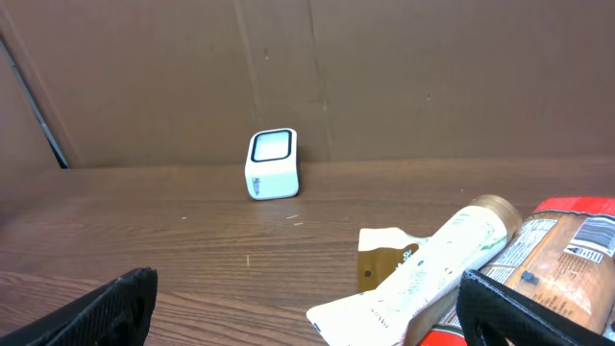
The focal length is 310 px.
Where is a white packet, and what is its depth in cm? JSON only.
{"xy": [422, 279], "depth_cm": 24.0}
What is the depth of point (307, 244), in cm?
41.9
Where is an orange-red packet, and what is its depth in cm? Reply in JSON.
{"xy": [556, 251], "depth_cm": 25.6}
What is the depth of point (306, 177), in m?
0.609
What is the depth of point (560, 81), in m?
0.485
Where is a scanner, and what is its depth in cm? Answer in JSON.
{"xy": [271, 164], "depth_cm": 53.2}
